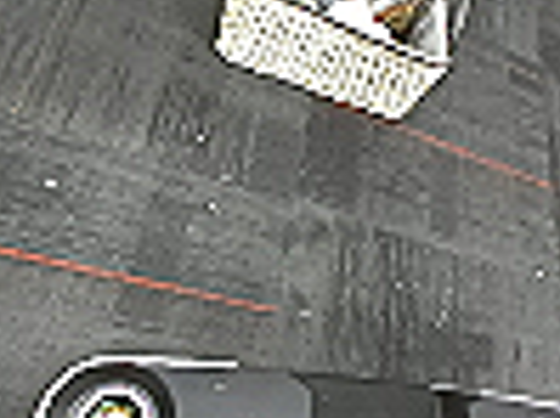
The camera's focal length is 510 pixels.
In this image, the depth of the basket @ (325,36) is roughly eighty-eight centimetres.
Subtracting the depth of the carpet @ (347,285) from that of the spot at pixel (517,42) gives forty-six centimetres.
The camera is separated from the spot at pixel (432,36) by ninety-six centimetres.
